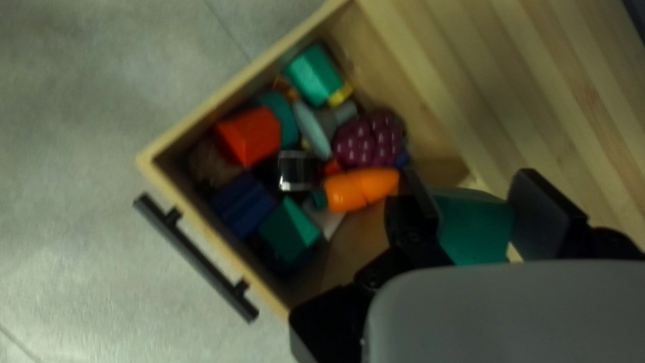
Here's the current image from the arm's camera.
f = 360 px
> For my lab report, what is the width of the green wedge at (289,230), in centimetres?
~3.8 centimetres
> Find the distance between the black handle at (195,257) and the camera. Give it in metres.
~0.273 metres
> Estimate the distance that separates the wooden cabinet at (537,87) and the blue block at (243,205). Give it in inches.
~9.5 inches
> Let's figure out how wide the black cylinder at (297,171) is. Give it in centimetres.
~4.1 centimetres
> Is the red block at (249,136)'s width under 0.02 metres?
no
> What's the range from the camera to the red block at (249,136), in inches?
~10.8 inches
